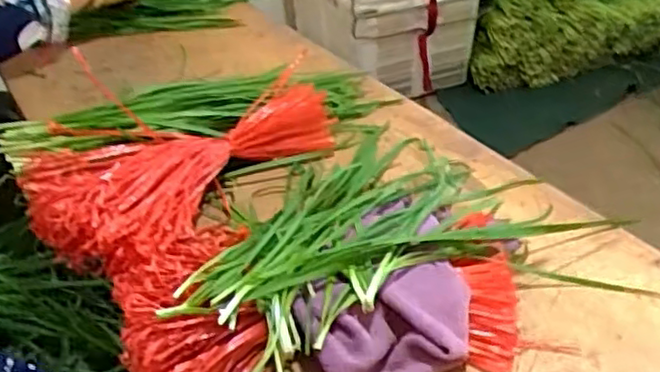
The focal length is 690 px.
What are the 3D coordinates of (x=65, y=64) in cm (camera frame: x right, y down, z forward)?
(-40.7, -18.7, 106.1)

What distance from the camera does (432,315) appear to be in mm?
560

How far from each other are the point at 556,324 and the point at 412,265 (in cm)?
13.7

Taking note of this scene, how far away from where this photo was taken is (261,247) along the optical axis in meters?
0.619

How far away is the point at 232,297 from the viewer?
0.555m

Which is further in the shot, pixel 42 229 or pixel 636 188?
pixel 636 188

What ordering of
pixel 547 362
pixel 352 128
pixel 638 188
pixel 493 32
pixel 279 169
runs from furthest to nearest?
pixel 493 32 → pixel 638 188 → pixel 352 128 → pixel 279 169 → pixel 547 362

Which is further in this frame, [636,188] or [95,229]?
[636,188]

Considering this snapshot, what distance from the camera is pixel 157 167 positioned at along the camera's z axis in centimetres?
70.4

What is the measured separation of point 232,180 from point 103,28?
0.511 m

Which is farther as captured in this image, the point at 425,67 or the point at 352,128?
the point at 425,67

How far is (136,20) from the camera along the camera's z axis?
44.96 inches

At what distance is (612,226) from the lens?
0.712 m

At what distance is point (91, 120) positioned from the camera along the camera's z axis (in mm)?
773

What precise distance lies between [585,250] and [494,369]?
195 mm

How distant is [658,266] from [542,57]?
164.6cm

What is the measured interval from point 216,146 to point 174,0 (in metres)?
0.518

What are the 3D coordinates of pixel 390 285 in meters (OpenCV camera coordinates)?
(0.050, 0.083, 0.575)

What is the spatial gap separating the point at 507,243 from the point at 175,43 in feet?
2.090

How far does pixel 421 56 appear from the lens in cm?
209.5

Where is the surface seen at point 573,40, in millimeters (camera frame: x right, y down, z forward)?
(776, -464, 2199)

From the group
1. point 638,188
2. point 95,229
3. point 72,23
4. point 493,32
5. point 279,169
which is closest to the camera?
point 95,229

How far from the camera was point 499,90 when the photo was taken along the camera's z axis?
2.248 m
